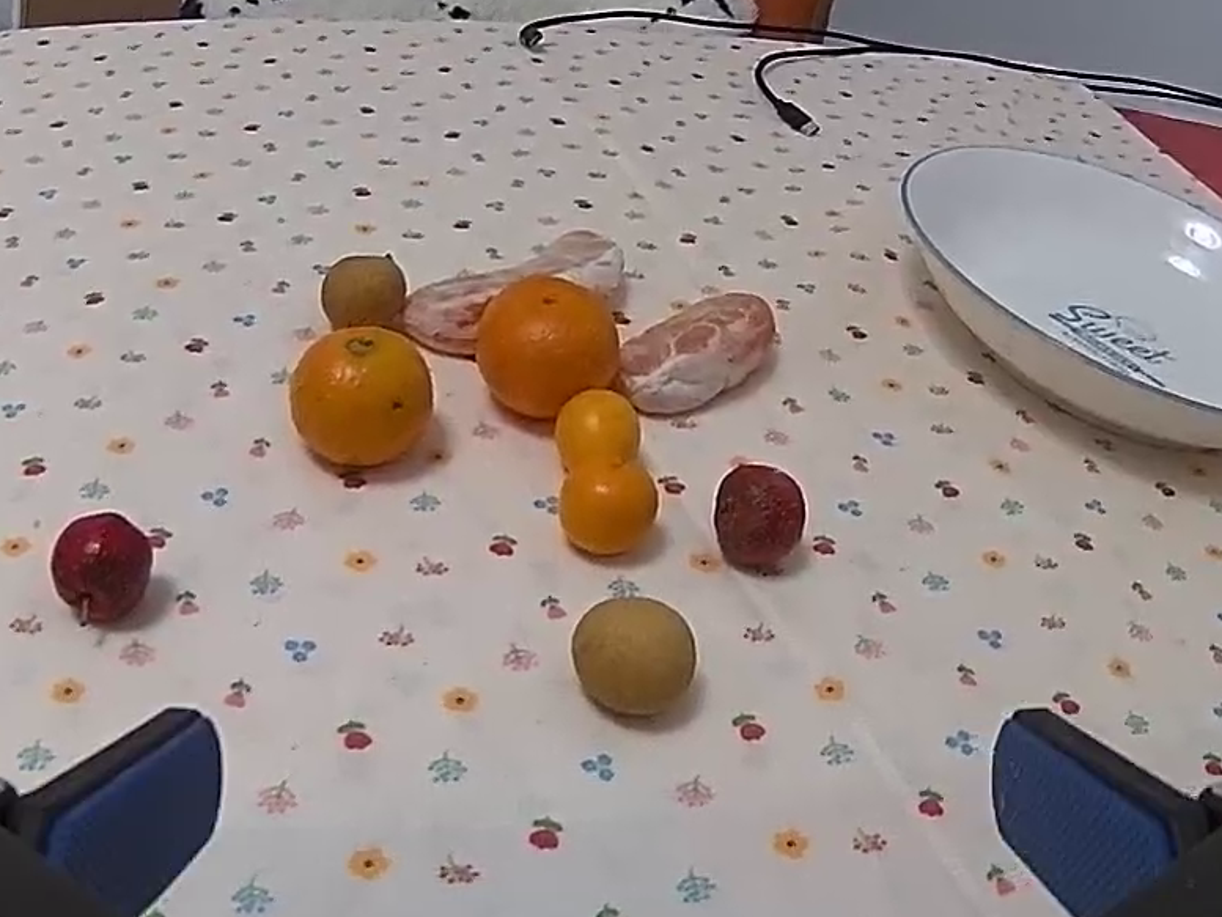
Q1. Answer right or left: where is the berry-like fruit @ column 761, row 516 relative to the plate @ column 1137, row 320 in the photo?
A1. left

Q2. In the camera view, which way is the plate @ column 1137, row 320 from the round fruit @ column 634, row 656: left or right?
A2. right

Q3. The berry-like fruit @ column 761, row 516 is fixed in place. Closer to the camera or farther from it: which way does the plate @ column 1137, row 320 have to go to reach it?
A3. closer

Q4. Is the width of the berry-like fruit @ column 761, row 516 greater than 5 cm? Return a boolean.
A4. false

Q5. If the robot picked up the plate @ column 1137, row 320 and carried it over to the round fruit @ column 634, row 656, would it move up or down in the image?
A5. down

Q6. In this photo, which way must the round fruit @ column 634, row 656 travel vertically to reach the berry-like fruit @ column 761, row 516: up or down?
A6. up

